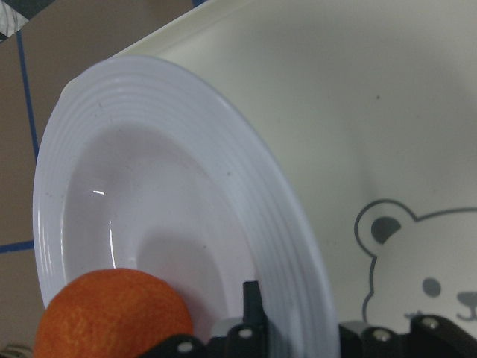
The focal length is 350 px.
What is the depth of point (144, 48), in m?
0.29
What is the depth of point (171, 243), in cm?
19.6
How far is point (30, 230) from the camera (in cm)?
41.4
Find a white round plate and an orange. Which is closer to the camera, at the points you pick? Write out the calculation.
White round plate: pixel (158, 183), depth ~ 18.8 cm
Orange: pixel (115, 312), depth ~ 15.0 cm
Compare the depths: 15.0 < 18.8
Closer to the camera: orange
